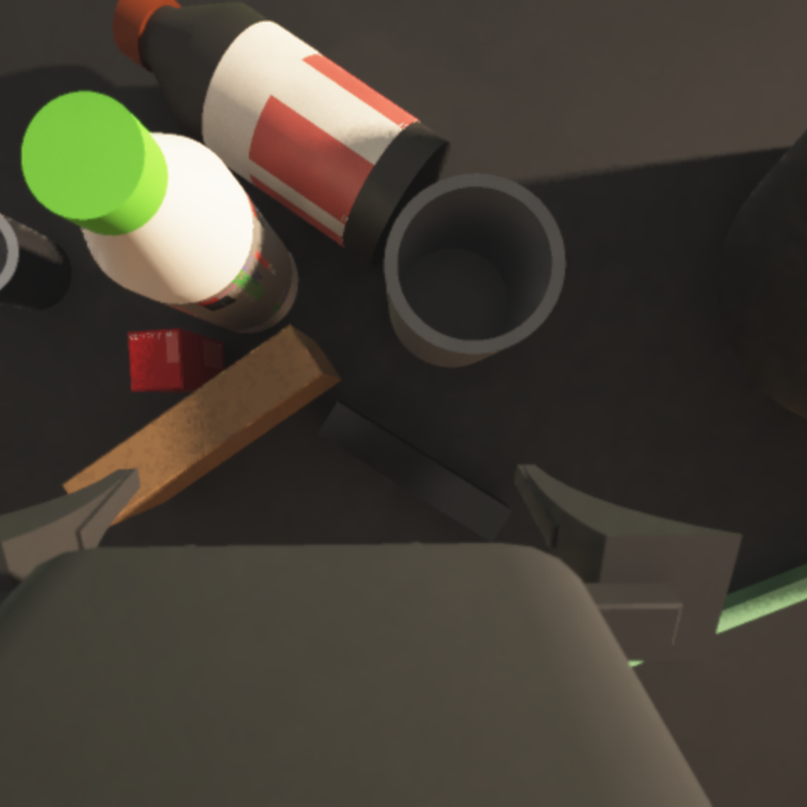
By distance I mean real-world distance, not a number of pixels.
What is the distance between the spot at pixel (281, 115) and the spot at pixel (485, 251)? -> 0.10 m
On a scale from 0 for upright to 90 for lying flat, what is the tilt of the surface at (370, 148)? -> 88 degrees
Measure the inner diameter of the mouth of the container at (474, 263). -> 0.05 m
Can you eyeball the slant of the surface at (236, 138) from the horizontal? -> 50 degrees
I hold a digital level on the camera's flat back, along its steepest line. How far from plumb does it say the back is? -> 89 degrees
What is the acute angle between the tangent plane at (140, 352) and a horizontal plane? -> 0 degrees
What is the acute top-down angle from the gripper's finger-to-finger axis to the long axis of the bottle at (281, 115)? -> 35 degrees
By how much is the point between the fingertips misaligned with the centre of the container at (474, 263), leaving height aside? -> 0.08 m
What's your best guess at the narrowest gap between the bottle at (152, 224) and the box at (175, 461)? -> 0.02 m
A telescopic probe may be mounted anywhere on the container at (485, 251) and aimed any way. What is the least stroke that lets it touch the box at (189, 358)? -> 0.08 m
